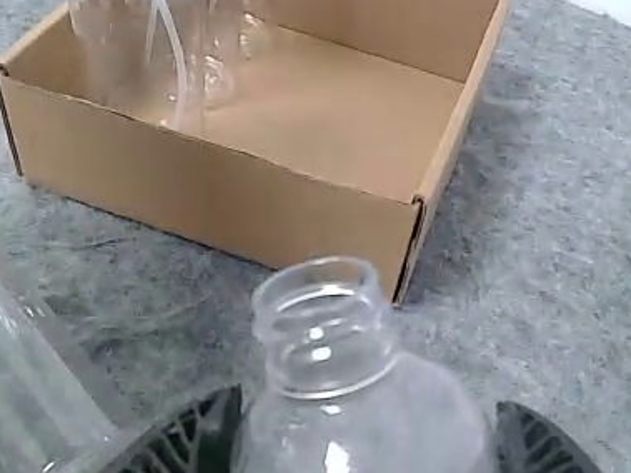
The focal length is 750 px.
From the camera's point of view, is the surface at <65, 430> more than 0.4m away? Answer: No.
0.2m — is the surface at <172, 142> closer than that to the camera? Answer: No.
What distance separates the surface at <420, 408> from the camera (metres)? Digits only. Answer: 0.118
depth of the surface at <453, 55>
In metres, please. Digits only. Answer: 0.351
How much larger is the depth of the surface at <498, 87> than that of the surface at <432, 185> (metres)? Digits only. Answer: 0.133
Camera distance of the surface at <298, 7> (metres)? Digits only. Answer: 0.365
